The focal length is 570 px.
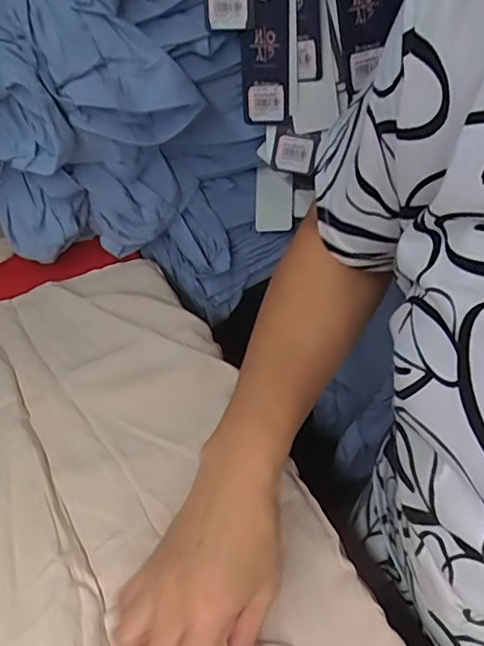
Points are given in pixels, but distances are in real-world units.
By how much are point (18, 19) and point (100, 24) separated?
66 millimetres

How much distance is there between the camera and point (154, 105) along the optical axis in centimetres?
52.1

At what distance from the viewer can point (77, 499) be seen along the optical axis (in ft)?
1.405

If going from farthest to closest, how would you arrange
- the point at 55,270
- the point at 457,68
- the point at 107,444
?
the point at 55,270 > the point at 107,444 > the point at 457,68

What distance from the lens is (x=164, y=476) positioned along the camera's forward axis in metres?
0.442

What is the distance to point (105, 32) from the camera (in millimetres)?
491

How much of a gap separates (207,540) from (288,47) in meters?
0.434

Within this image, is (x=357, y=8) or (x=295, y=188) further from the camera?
(x=295, y=188)

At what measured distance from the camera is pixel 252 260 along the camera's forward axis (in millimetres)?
719

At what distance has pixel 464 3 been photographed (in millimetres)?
222

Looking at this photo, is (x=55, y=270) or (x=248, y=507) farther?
(x=55, y=270)

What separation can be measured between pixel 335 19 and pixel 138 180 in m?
0.235

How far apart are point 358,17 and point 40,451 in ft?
1.540

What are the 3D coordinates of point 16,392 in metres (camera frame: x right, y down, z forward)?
(-0.197, 0.061, 0.491)

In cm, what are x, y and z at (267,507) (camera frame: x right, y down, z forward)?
(1.5, 10.6, 31.8)

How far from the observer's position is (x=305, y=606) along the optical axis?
1.236 feet

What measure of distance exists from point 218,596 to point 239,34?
0.472m

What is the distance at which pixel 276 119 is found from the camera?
0.573m

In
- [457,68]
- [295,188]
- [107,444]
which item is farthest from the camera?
[295,188]

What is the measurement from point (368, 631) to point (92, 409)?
27.6 centimetres

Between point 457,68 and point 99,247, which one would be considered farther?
point 99,247

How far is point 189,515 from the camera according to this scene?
1.041 ft

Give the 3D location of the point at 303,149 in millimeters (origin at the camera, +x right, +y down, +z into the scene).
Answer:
(61, -172, 579)
